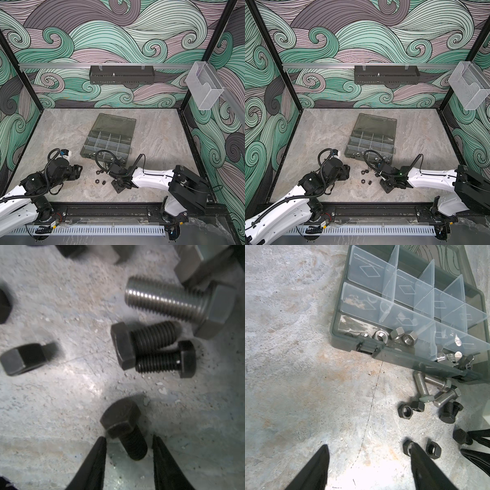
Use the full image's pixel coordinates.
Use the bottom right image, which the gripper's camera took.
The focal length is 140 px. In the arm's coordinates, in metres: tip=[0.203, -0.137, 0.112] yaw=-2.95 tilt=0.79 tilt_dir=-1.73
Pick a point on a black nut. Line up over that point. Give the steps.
Black nut: pixel (406, 446)
Going straight down, the gripper lands at: (343, 431)
Gap right in the picture ≈ 0.093 m
Gap up in the picture ≈ -0.023 m
Picture right, in the arm's axes = (cos(yaw), sin(yaw)) = (cos(-2.95), sin(-2.95)) = (-0.982, -0.190)
Picture up, in the arm's axes = (-sin(yaw), cos(yaw)) = (0.190, -0.982)
Move = gap right × picture right + gap up × picture up = 0.093 × (-0.982, -0.190) + (-0.023) × (0.190, -0.982) = (-0.096, 0.005) m
Target = tip + move = (0.203, -0.137) + (-0.096, 0.005) = (0.107, -0.132) m
Length of the move = √((-0.096)² + 0.005²) = 0.096 m
Already lined up (within 0.02 m)? 0.096 ≥ 0.02, so no
